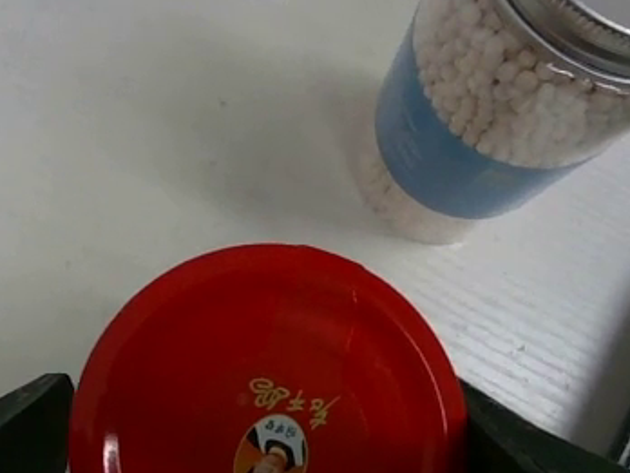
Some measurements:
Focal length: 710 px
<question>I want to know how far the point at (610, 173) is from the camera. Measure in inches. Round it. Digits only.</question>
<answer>11</answer>
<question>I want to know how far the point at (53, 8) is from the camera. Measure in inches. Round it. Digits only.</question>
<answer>10</answer>
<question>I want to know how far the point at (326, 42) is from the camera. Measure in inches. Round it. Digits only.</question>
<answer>11</answer>
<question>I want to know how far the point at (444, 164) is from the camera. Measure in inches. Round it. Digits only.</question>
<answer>7</answer>
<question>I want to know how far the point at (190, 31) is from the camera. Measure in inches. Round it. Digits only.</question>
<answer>11</answer>
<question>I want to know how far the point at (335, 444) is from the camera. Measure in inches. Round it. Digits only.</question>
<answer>4</answer>
